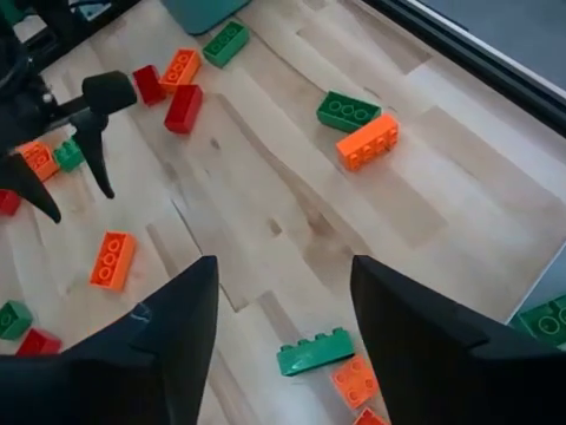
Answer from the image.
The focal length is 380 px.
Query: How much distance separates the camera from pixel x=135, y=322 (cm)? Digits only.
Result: 6.5
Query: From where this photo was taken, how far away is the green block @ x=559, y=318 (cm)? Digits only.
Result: 29.9
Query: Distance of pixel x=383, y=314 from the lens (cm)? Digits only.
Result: 8.8
